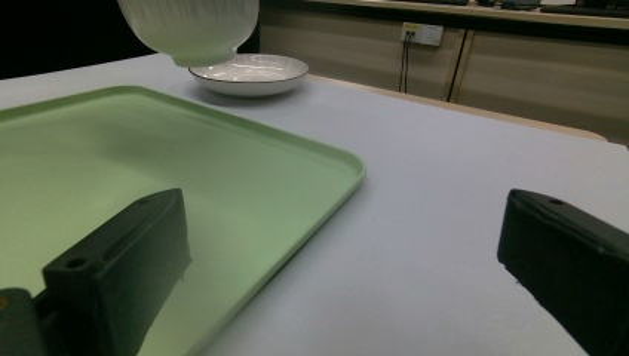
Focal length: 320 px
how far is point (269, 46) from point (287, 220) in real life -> Approximately 1.695 meters.
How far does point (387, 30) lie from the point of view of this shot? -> Roughly 1.410 meters from the viewpoint.
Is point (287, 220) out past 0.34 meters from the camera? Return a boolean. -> false
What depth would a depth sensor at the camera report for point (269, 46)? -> Its depth is about 1.739 meters.
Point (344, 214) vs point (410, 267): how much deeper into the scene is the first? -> About 0.043 meters further away.
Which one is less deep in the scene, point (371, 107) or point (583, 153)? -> Point (583, 153) is closer.
